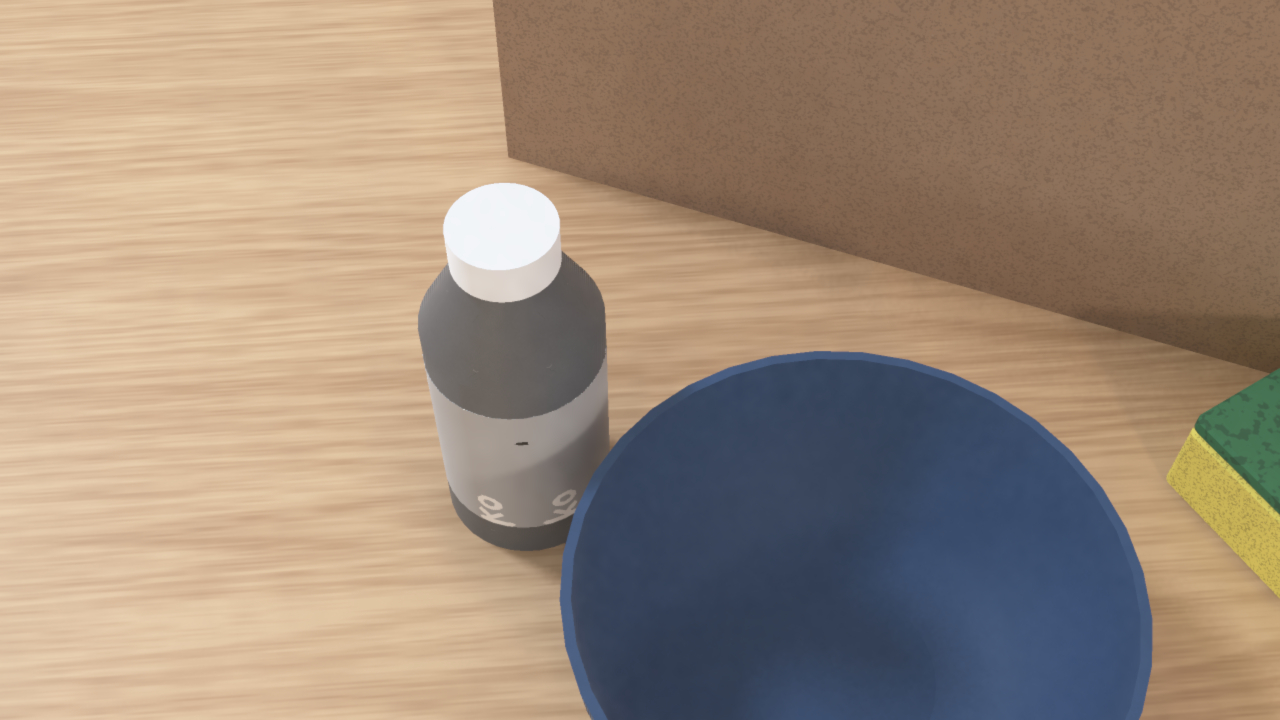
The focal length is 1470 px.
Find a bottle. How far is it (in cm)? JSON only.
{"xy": [515, 368], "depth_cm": 39.2}
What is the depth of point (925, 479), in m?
0.45
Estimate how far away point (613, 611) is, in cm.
42.1
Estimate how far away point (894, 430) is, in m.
0.45
